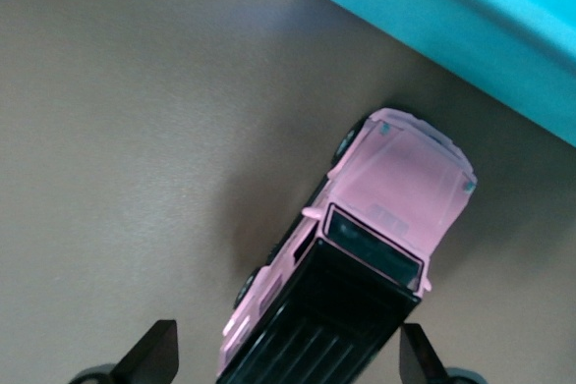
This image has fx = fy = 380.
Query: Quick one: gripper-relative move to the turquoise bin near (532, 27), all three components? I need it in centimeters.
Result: right by 5.1, up by 10.1 and back by 8.1
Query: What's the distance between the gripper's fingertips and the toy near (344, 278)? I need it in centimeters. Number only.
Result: 5.4
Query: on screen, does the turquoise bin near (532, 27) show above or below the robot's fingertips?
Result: above
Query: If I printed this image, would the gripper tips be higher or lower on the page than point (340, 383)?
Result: higher
